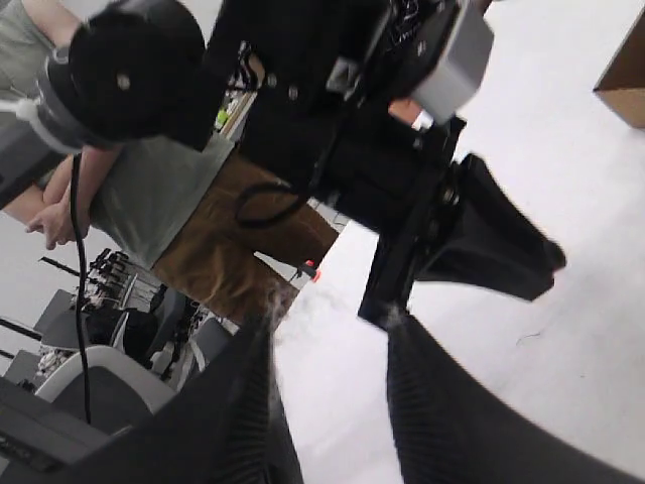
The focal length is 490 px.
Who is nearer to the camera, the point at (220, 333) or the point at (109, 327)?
The point at (220, 333) is nearer the lens.
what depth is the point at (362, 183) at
Around 24.0 centimetres.
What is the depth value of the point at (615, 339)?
Depth: 29.9 centimetres.
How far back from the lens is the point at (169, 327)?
216.7 centimetres.
